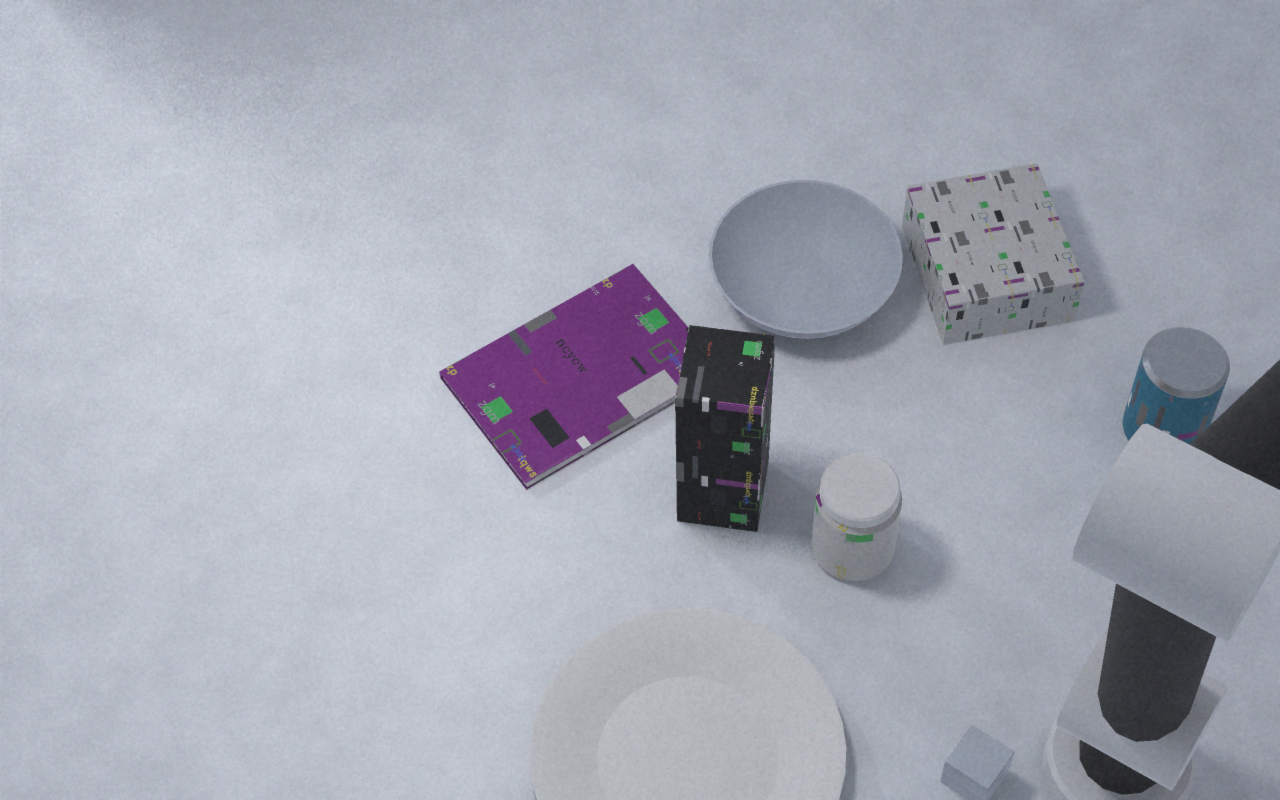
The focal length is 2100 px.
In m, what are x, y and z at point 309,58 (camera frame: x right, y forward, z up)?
(-0.340, 2.161, 0.352)

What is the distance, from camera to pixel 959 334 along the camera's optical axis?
193.4 centimetres

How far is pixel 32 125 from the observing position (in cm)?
211.8

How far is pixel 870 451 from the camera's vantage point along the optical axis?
188.1 cm

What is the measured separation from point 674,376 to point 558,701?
1.124ft

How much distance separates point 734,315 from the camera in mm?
1968

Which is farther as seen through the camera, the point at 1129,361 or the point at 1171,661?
the point at 1129,361

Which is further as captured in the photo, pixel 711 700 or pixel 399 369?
pixel 399 369

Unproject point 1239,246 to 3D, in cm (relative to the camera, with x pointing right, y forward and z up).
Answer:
(57.1, 200.0, 14.6)

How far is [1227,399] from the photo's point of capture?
190.3 cm

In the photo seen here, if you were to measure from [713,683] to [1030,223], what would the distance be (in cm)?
53.4

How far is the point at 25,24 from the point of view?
2196 mm

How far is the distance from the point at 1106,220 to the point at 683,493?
1.739 ft

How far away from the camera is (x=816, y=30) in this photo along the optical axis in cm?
216.7

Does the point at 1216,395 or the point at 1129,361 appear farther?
the point at 1129,361

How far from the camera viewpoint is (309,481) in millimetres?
1876

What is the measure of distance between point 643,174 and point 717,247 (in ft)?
0.50
